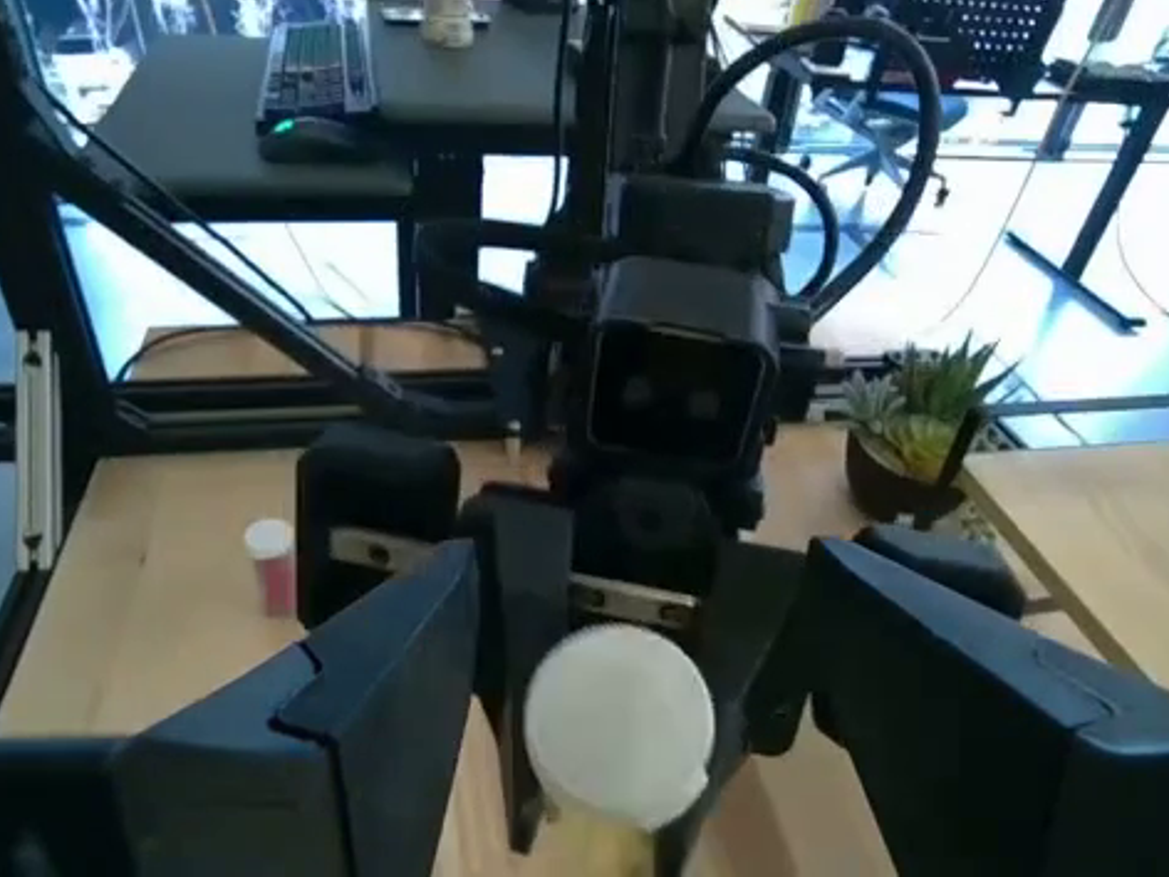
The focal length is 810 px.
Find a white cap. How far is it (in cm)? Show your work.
Location: (620, 717)
Edges: (529, 694), (710, 749)
Apparent span = sqrt((710 - 529)^2 + (749 - 694)^2) = 189 px
Real span ≈ 2.5 cm
Depth = focal length * real span / apparent span = 810 * 2.5 / 189 = 10.7 cm
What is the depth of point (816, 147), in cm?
371.0
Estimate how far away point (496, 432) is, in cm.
65.0
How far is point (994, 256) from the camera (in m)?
3.28
